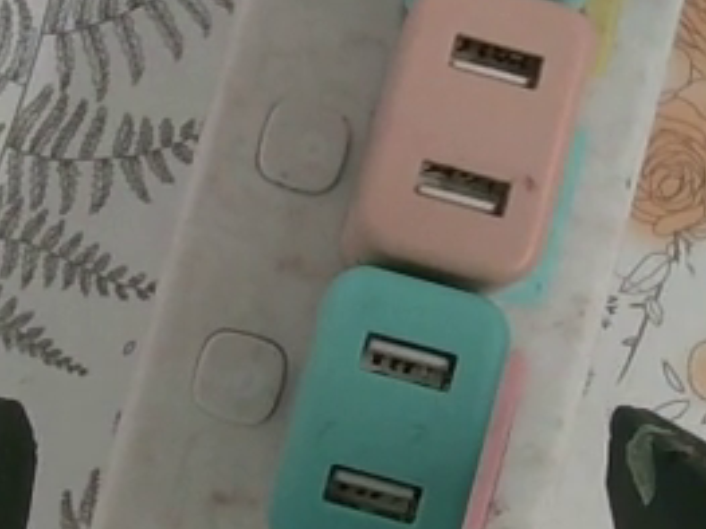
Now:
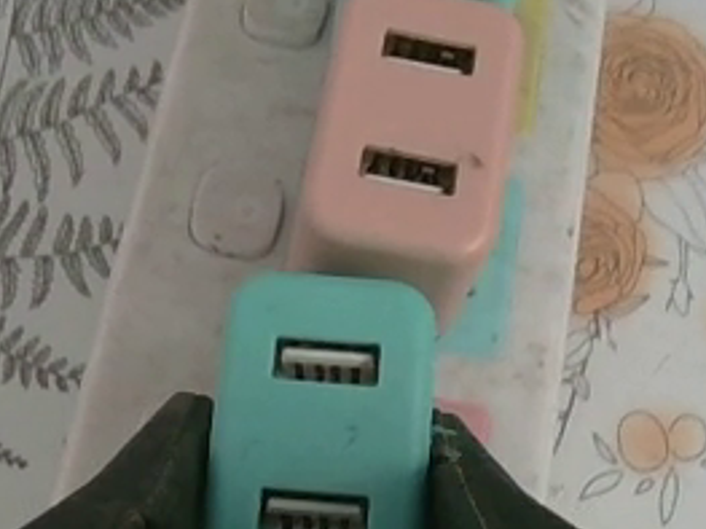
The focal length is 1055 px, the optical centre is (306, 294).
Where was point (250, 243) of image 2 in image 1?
[315, 180]
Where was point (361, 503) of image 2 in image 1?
[415, 490]
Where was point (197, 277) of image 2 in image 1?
[259, 202]
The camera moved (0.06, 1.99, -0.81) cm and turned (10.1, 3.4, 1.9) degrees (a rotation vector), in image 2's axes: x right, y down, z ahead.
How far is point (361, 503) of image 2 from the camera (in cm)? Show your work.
Match in image 1: (415, 490)
Lens distortion: small
With the camera's turn undone = (415, 490) rotated by (-10.1, -3.4, -1.9) degrees = (366, 687)
Disparity in y = 687 − 503 = 184 px
Pixels from centre = 687 − 294 = 393 px
Depth = (focal length × move down − pixels from centre × move ahead) ÷ disparity = (1055 × 1.99 − 393 × (-0.81)) ÷ 184 = (2099.45 − (-318.33)) ÷ 184 = 2417.78 ÷ 184 = 13.1 cm
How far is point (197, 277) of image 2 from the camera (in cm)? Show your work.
Match in image 1: (259, 202)
Lens distortion: small
With the camera's turn undone = (259, 202) rotated by (-10.1, -3.4, -1.9) degrees = (196, 391)
Disparity in y = 391 − 277 = 114 px
Pixels from centre = 391 − 294 = 97 px
Depth = (focal length × move down − pixels from centre × move ahead) ÷ disparity = (1055 × 1.99 − 97 × (-0.81)) ÷ 114 = (2099.45 − (-78.57)) ÷ 114 = 2178.02 ÷ 114 = 19.1 cm
